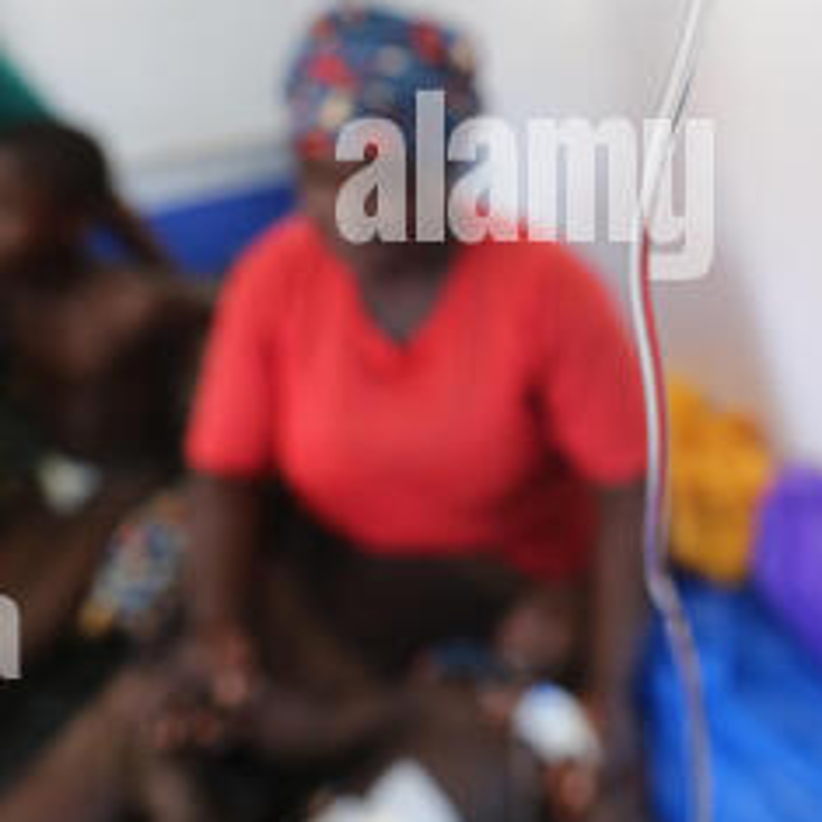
> Is the gap between the camera and the red t-shirt smaller than 3 m? Reply YES or NO.
YES.
> From this vantage point, how far off is point (491, 330)?
Approximately 1.34 m.
> distance camera the woman in red shirt near (421, 411)
Approximately 1.36 m.
> Point (369, 582) is how far from the camera?
Approximately 1.47 m.
> How far is point (774, 50) from where the picture was taken?
Approximately 0.99 m.
> In the actual world, the woman in red shirt near (421, 411) is how far from the red t-shirt near (424, 400)?
Approximately 0.01 m.
> What's the distance from my viewpoint to point (152, 704)?
Approximately 1.35 m.
> How far is point (491, 330) located from point (774, 50)?
Approximately 0.47 m.
